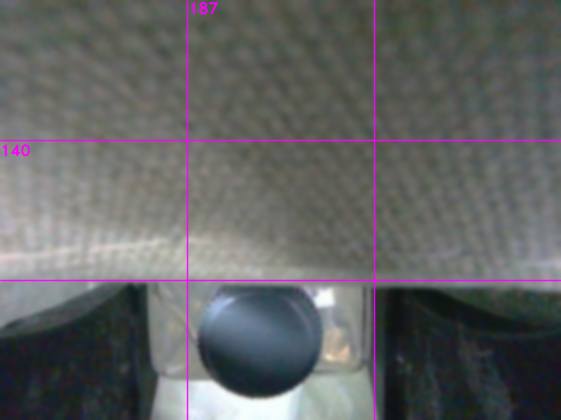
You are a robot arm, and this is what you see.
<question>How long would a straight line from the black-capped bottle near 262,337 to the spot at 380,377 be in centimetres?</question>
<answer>~5.3 cm</answer>
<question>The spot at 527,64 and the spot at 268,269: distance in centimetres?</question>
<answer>It comes to 4.6 cm.</answer>
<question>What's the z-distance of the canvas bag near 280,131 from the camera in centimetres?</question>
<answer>Looks like 4.9 cm.</answer>
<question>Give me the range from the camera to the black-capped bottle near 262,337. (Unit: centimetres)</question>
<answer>The camera is 7.4 cm from the black-capped bottle near 262,337.</answer>
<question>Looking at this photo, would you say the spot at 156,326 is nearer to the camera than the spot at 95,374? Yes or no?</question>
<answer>No.</answer>
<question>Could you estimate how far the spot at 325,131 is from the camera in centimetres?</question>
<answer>The camera is 4.9 cm from the spot at 325,131.</answer>
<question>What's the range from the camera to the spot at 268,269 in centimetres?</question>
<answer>About 5.8 cm from the camera.</answer>
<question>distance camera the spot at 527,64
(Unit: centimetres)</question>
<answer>Somewhere near 4.2 cm.</answer>
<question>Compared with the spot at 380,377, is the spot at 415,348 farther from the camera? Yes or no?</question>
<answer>No.</answer>
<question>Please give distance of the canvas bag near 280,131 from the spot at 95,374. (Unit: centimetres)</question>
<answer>The distance is about 7.0 cm.</answer>
